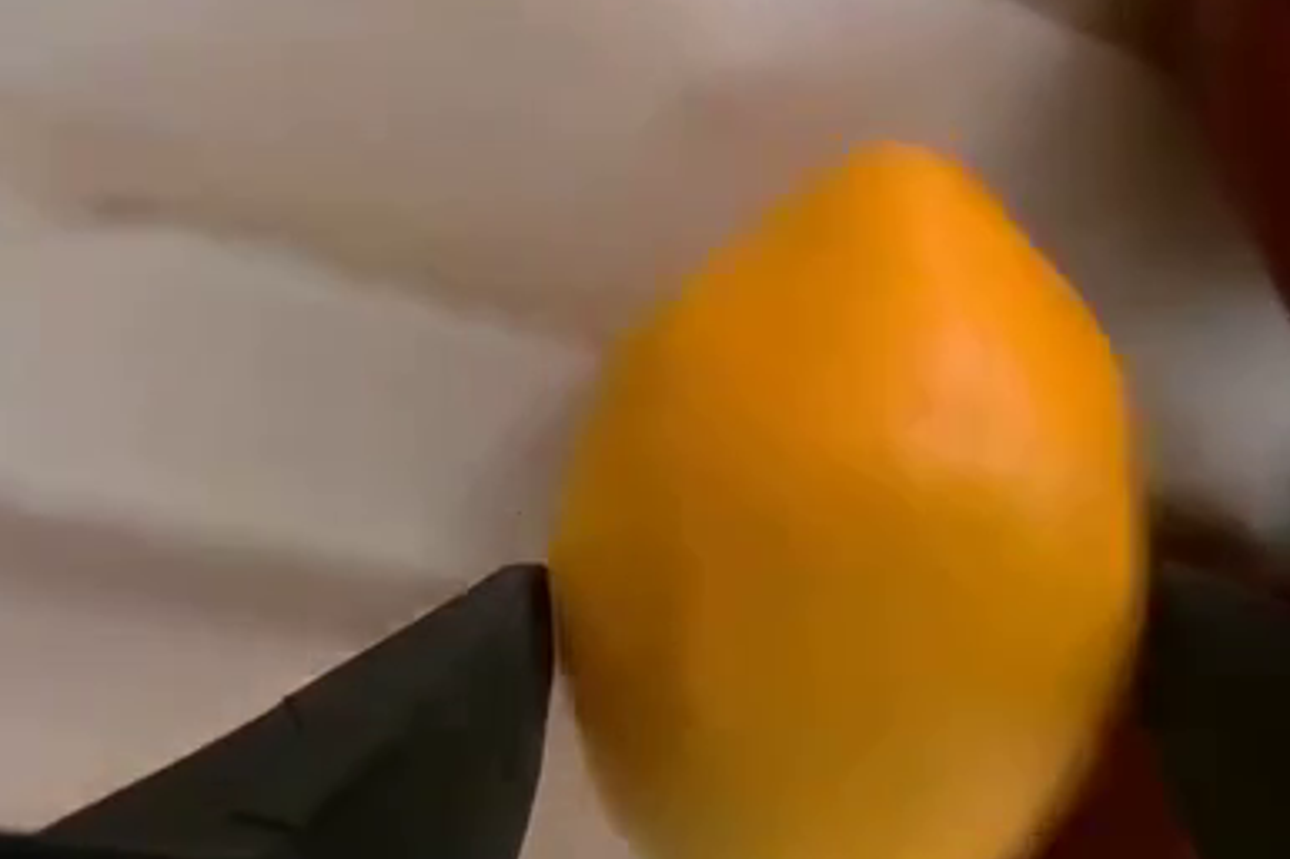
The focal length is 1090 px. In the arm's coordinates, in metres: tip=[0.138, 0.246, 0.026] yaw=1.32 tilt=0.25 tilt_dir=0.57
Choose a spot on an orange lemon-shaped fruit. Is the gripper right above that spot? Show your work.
Orange lemon-shaped fruit: at (843, 539)
Going straight down, the gripper lands at: (859, 611)
Gap right in the picture: about -0.005 m
Gap up in the picture: about 0.015 m
Picture right, in the arm's axes = (cos(yaw), sin(yaw)) = (cos(1.32), sin(1.32)) = (0.248, 0.969)
Picture up, in the arm's axes = (-sin(yaw), cos(yaw)) = (-0.969, 0.248)
Move = gap right * picture right + gap up * picture up = -0.005 * (0.248, 0.969) + 0.015 * (-0.969, 0.248) = (-0.016, -0.001) m
Target = tip + move = (0.138, 0.246) + (-0.016, -0.001) = (0.122, 0.245) m
Distance to move = sqrt((-0.016)^2 + (-0.001)^2) = 0.016 m
Lined up (within 0.02 m)? 0.016 < 0.02, so yes
